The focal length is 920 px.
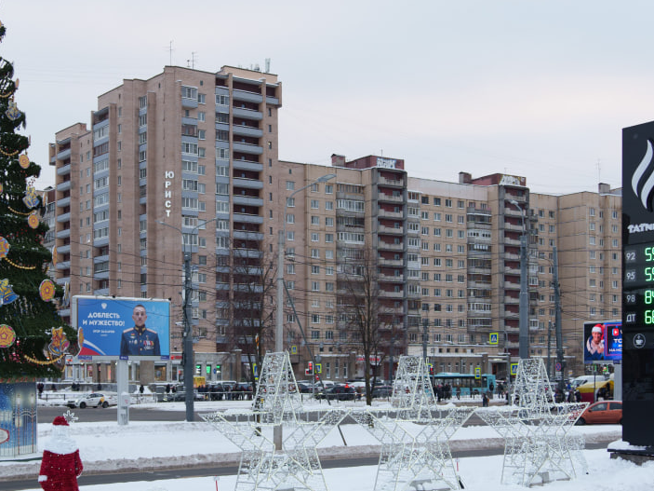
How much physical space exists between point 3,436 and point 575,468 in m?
14.9

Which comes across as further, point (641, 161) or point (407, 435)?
point (641, 161)

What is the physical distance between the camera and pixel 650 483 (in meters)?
18.1

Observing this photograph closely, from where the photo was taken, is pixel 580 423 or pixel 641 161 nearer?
pixel 641 161

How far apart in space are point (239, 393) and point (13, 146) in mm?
48656

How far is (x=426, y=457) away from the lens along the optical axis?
17.2m

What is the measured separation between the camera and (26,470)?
23699mm

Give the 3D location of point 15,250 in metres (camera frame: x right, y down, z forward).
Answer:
(-8.65, 0.13, 24.99)

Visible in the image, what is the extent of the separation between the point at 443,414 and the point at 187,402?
467 inches

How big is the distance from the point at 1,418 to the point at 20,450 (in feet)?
3.48

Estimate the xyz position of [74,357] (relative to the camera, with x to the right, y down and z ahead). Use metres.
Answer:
(-8.50, 3.76, 30.55)

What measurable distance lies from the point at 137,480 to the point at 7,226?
8158mm

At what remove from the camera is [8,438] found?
2475cm

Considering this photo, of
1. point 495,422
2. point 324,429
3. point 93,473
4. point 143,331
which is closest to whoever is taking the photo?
point 324,429

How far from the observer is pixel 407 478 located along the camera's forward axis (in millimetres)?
19005

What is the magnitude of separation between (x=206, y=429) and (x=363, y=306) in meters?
35.5

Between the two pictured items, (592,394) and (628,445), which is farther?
(592,394)

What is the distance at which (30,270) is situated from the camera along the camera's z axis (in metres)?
25.3

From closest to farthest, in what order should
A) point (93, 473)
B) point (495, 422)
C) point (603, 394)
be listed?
point (495, 422), point (93, 473), point (603, 394)

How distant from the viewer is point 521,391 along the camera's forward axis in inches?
756

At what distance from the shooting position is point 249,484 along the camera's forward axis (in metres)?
18.6

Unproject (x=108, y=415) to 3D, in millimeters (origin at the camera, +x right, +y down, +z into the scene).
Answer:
(-11985, 9324, 49814)

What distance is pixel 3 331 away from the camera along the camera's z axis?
2369cm
